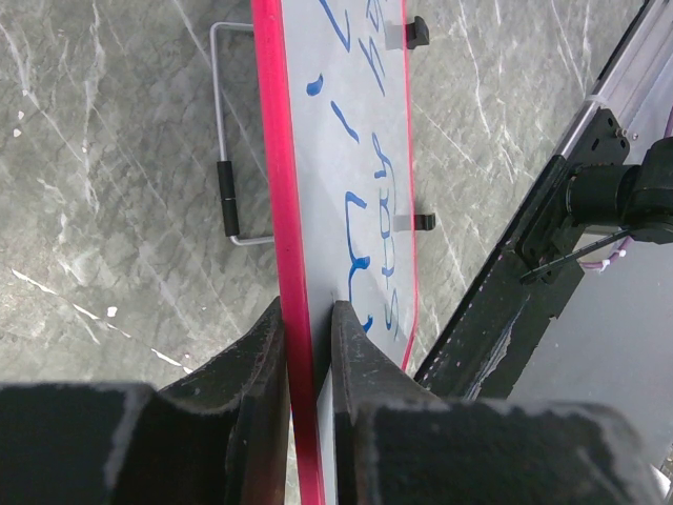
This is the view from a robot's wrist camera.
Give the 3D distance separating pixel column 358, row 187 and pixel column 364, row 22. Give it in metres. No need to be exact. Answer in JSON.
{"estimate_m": 0.08}
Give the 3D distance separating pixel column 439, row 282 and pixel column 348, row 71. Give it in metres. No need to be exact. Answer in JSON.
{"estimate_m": 0.29}
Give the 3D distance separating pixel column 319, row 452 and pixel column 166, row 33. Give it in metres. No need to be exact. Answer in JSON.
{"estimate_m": 0.28}
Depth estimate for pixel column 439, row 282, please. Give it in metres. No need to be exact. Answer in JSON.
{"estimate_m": 0.43}
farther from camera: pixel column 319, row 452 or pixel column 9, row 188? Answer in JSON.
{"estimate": "pixel column 9, row 188"}
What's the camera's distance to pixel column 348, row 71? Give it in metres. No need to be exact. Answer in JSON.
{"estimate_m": 0.17}
